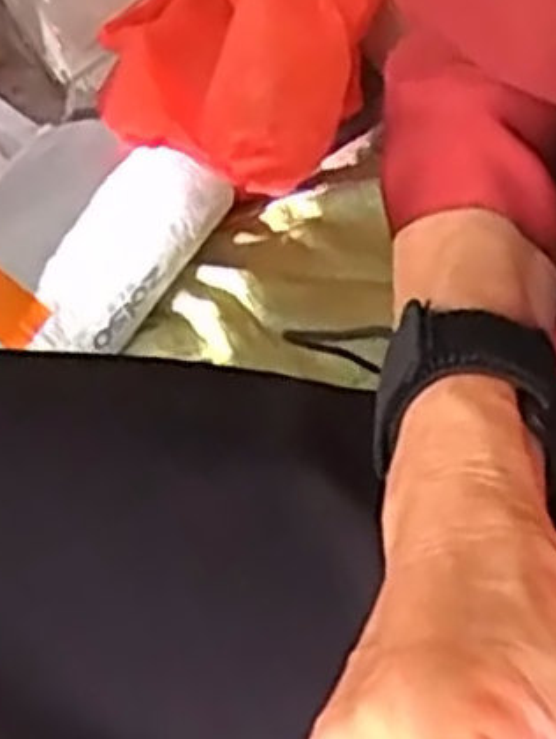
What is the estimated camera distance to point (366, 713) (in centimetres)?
22.9

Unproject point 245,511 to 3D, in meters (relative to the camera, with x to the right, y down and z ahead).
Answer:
(-0.011, 0.047, 0.397)

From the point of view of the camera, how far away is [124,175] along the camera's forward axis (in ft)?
2.68

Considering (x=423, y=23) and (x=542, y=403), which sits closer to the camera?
(x=542, y=403)

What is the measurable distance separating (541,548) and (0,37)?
92.7 cm

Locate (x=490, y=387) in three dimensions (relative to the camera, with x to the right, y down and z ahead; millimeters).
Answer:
(54, 5, 295)

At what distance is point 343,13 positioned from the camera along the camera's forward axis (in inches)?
32.71

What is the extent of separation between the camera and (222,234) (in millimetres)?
907

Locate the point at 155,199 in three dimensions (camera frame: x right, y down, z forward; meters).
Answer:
(-0.085, -0.119, 0.820)

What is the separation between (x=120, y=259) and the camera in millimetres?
812

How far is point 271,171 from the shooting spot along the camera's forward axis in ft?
2.67

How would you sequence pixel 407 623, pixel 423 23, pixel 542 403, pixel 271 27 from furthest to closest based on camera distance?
pixel 271 27 > pixel 423 23 > pixel 542 403 > pixel 407 623

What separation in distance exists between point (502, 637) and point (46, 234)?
616 mm

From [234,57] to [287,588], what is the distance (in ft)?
1.51

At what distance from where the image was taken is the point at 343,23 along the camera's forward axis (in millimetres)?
823

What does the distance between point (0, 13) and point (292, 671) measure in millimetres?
846

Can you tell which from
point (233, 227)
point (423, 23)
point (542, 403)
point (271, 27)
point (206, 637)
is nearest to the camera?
point (542, 403)

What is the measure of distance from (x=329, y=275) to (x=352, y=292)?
23mm

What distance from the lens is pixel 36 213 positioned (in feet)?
2.67

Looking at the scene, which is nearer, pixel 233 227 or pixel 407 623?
pixel 407 623

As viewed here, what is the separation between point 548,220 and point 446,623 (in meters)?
0.14

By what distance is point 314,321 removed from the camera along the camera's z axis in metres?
0.85

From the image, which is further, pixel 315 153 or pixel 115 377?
pixel 315 153
